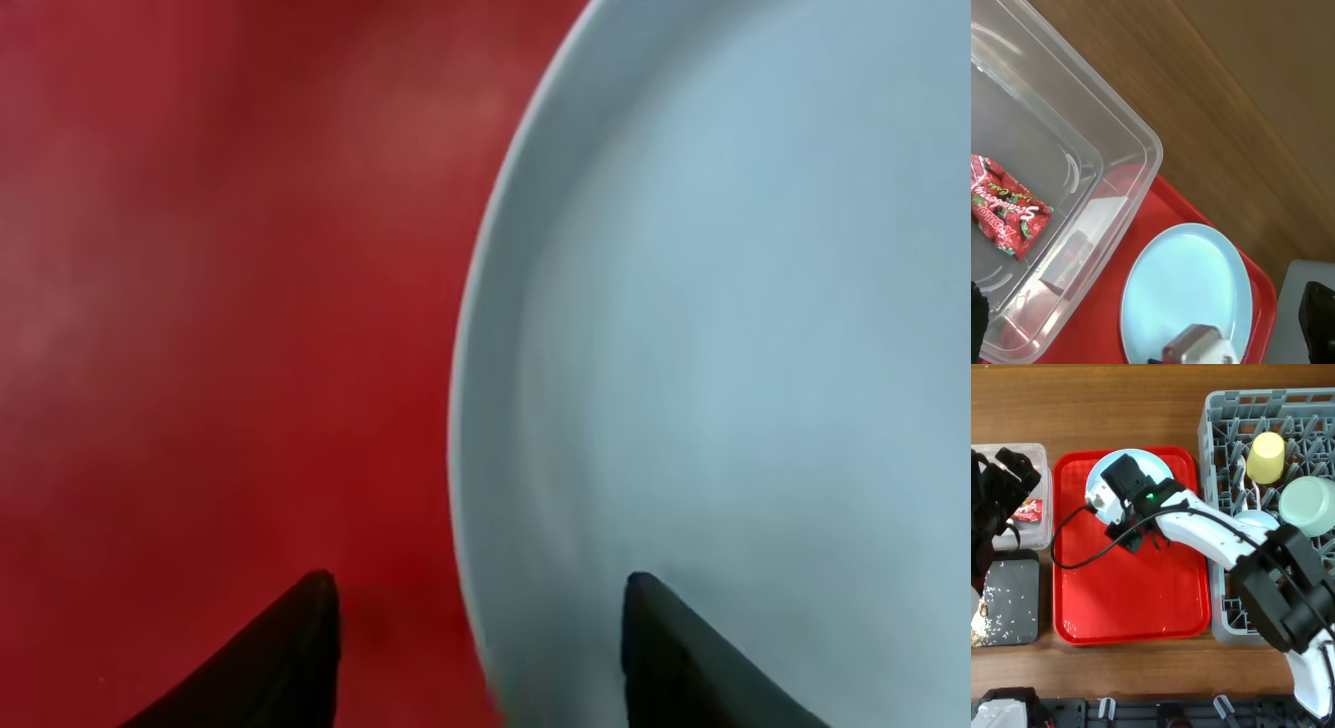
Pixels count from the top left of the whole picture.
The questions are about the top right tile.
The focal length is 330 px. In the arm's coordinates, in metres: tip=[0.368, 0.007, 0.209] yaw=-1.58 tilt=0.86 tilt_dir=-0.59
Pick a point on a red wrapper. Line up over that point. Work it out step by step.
Red wrapper: at (971, 187)
Going straight down, the gripper lands at: (1000, 271)
Gap right in the picture ≈ -0.032 m
Gap up in the picture ≈ 0.067 m
Picture right, in the arm's axes = (cos(yaw), sin(yaw)) = (cos(-1.58), sin(-1.58)) = (-0.009, -1.000)
Picture up, in the arm's axes = (-sin(yaw), cos(yaw)) = (1.000, -0.009)
Move = gap right × picture right + gap up × picture up = -0.032 × (-0.009, -1.000) + 0.067 × (1.000, -0.009) = (0.067, 0.031) m
Goal = tip + move = (0.368, 0.007) + (0.067, 0.031) = (0.435, 0.038) m
Distance to move = √(0.067² + 0.031²) = 0.074 m
Lined up already (within 0.02 m)? 0.074 ≥ 0.02, so no
